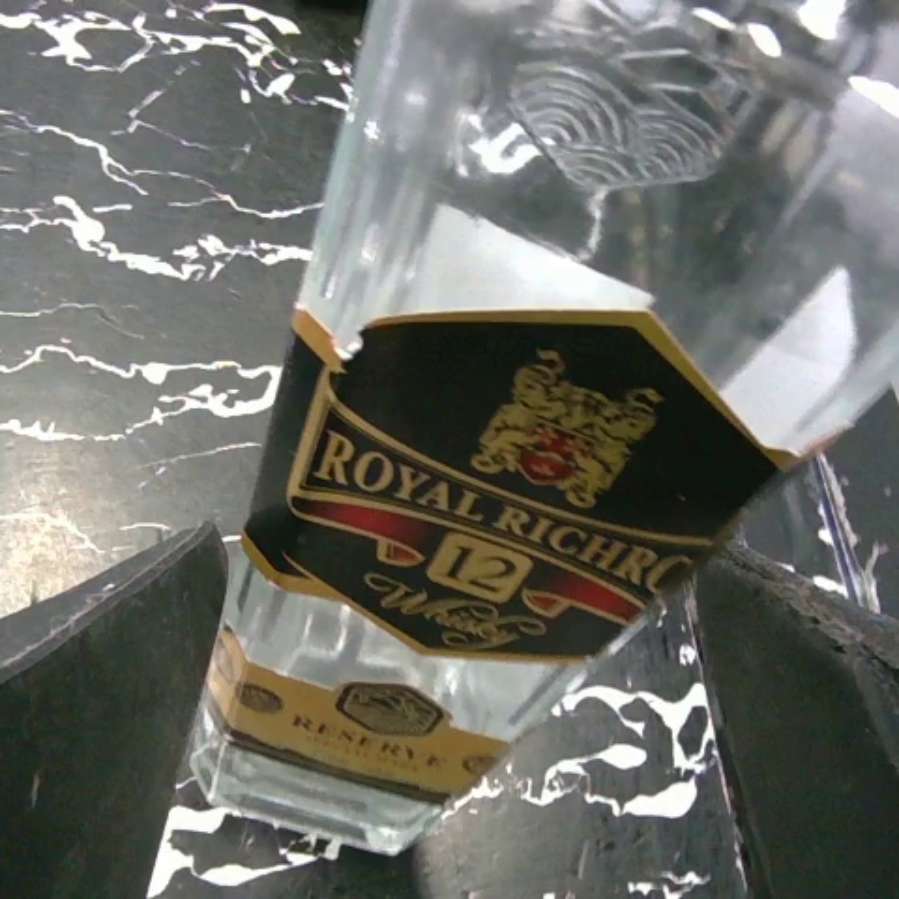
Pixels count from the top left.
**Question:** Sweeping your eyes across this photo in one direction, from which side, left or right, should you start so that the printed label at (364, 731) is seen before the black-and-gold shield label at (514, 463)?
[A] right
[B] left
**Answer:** [B] left

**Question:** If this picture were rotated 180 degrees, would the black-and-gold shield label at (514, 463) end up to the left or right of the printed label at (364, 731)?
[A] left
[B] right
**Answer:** [A] left

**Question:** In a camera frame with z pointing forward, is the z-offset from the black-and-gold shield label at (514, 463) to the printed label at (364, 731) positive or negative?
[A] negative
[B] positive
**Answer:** [B] positive

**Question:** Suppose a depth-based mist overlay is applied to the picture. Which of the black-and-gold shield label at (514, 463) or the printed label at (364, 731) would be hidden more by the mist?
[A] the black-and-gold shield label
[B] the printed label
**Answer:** [B] the printed label

